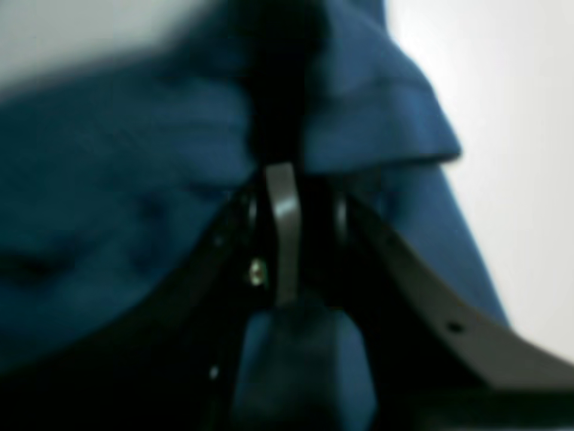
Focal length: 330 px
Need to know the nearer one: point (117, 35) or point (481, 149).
point (117, 35)
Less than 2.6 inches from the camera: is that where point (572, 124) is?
no
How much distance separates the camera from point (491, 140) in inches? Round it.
about 6 inches
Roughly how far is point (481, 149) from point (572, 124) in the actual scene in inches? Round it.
about 2 inches
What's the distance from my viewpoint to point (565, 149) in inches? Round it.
about 6 inches
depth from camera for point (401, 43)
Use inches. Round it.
about 5 inches
